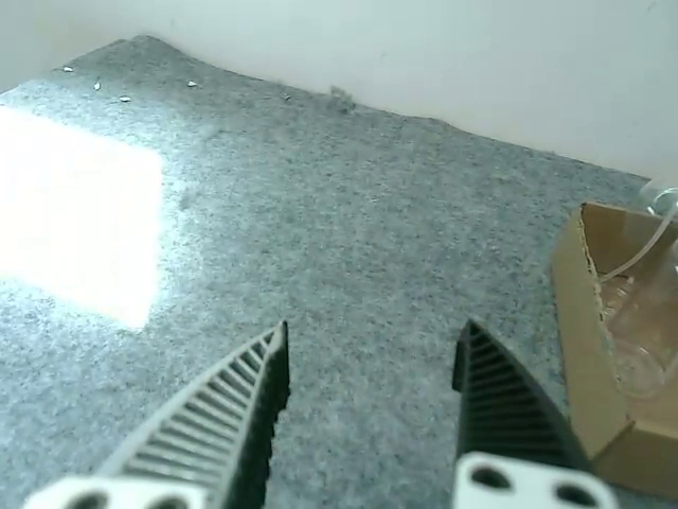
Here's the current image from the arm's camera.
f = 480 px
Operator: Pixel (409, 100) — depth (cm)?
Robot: Close to 39.9 cm.
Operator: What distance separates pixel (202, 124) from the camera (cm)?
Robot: 37.4 cm.
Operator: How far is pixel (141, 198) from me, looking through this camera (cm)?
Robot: Depth: 31.2 cm.
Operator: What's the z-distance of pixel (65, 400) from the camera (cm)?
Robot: Somewhere near 21.9 cm.
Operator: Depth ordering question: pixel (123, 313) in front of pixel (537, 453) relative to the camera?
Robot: no
